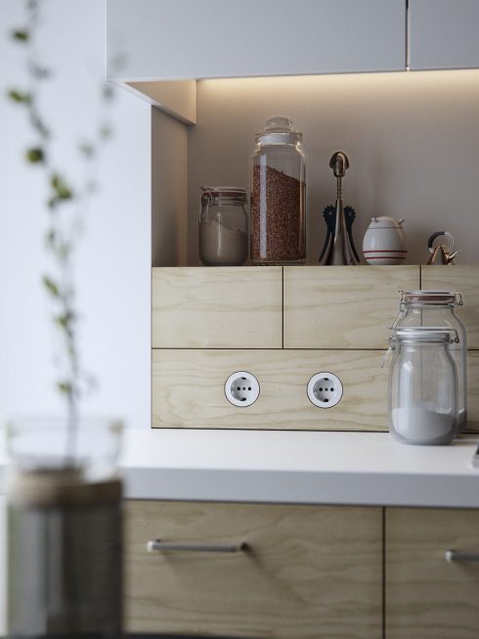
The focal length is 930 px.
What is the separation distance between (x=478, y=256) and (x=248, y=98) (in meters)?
0.64

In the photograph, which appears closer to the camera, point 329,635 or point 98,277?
point 329,635

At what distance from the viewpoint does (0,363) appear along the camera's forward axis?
6.70 feet

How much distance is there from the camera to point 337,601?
145 centimetres

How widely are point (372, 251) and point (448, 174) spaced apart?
289 millimetres

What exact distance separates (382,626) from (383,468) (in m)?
0.24

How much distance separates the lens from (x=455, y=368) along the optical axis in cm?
176

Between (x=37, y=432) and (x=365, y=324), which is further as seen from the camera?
(x=365, y=324)

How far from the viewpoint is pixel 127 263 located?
78.1 inches

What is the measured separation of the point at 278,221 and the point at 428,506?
0.76m

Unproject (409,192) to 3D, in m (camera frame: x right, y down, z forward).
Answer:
(0.38, -0.28, 2.07)

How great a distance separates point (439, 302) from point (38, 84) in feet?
3.18

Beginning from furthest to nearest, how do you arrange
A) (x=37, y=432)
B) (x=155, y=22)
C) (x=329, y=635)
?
(x=155, y=22) > (x=329, y=635) > (x=37, y=432)

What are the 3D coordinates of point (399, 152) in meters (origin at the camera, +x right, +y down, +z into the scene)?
(0.36, -0.37, 2.08)

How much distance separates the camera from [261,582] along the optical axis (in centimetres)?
146

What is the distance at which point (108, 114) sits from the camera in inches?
76.4

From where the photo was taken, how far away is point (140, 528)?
1.50 m

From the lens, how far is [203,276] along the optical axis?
1.96m

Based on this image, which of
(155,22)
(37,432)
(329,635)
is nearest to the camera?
(37,432)

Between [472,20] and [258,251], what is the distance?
62 centimetres

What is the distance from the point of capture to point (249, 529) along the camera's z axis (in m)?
1.47

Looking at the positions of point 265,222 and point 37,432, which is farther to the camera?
point 265,222

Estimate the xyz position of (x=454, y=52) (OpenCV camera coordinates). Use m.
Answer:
(0.40, -0.50, 1.74)
